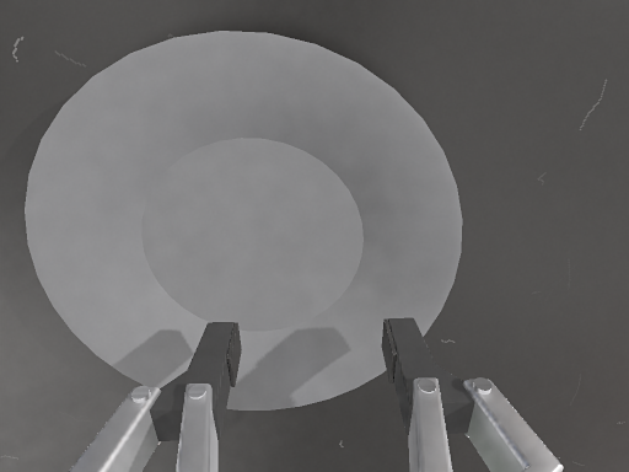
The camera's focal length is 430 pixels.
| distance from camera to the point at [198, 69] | 11.7 cm |
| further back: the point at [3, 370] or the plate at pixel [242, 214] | The point at [3, 370] |
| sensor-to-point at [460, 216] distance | 13.9 cm |
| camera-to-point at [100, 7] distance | 12.1 cm |
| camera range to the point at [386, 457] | 22.2 cm |
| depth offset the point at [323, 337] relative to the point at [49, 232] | 3.4 cm |
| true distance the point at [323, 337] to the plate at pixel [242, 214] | 6.0 cm |
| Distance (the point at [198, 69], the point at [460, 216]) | 9.0 cm |
